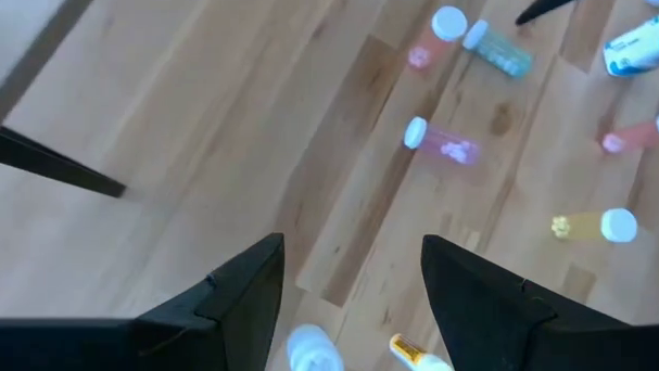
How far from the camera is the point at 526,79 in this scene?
1.161 ft

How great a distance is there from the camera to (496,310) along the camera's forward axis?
0.069 meters

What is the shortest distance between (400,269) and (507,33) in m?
0.263

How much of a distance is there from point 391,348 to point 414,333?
0.025 meters

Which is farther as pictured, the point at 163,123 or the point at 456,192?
the point at 456,192

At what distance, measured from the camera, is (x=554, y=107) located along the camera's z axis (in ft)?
1.163

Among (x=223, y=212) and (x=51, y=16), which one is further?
(x=223, y=212)

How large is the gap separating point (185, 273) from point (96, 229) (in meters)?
0.075

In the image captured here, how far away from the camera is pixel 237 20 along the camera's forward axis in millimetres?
308

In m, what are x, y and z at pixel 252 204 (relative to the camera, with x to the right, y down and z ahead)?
(-0.063, 0.016, 0.288)

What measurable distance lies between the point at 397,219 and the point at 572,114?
0.220m

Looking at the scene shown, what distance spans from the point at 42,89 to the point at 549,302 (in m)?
0.349

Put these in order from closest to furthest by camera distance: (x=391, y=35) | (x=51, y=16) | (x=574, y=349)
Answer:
1. (x=574, y=349)
2. (x=51, y=16)
3. (x=391, y=35)

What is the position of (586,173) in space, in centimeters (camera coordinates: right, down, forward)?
(25.8, -1.2, 35.0)

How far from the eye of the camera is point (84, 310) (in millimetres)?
256

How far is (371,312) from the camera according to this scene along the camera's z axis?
29.3 cm

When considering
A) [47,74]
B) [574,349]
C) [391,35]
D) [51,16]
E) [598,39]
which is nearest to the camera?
[574,349]

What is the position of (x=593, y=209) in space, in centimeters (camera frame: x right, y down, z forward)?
(26.1, 2.4, 34.5)

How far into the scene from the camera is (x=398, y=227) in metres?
0.308

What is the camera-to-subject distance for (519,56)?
337 mm

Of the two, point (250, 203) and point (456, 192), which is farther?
point (456, 192)

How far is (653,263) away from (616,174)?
95 millimetres

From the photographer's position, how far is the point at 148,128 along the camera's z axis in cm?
28.2
